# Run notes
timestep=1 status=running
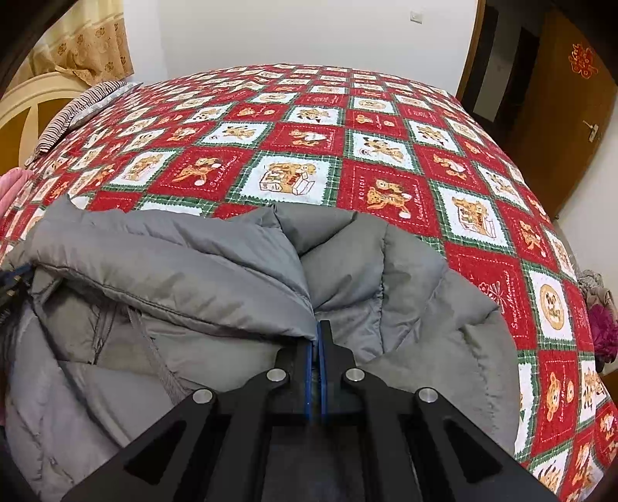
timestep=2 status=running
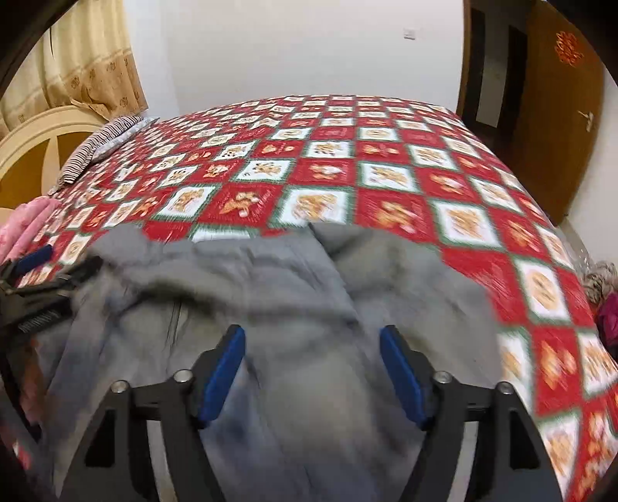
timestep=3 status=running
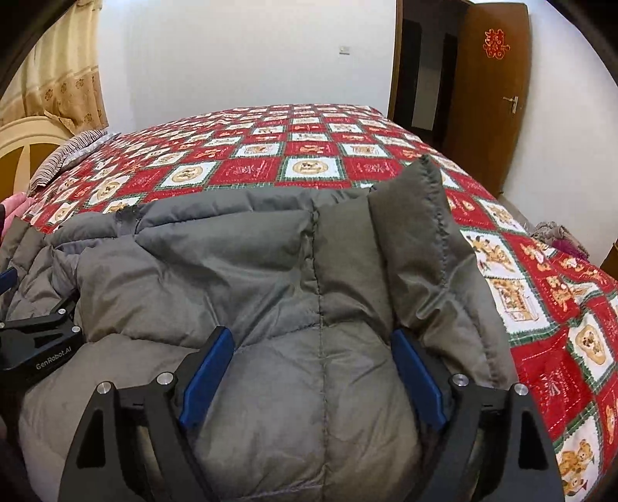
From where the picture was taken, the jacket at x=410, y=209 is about 11.2 cm away.
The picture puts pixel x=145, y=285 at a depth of 11.6 cm.
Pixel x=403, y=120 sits 290.8 cm from the camera.
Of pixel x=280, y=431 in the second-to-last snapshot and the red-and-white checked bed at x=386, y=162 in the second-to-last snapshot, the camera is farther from the red-and-white checked bed at x=386, y=162 in the second-to-last snapshot.
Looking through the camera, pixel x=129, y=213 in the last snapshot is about 14.9 cm away.
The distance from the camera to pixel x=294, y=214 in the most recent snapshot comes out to 14.3 cm.
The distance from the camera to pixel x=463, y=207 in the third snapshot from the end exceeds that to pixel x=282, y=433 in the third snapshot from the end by 13.0 cm.
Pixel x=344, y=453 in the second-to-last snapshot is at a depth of 10.2 cm.
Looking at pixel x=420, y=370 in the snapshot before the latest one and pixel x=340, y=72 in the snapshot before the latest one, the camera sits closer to pixel x=420, y=370 in the snapshot before the latest one.
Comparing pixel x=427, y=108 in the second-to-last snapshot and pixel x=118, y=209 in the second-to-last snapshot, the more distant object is pixel x=427, y=108 in the second-to-last snapshot.
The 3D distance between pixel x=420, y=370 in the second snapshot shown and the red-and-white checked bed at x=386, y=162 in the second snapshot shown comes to 35.9 cm.
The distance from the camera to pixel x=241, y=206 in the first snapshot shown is 18.8 cm.
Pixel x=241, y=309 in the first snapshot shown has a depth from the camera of 9.7 cm.
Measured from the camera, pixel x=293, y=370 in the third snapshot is 10.0 cm away.
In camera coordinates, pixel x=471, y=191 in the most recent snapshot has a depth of 30.9 cm.
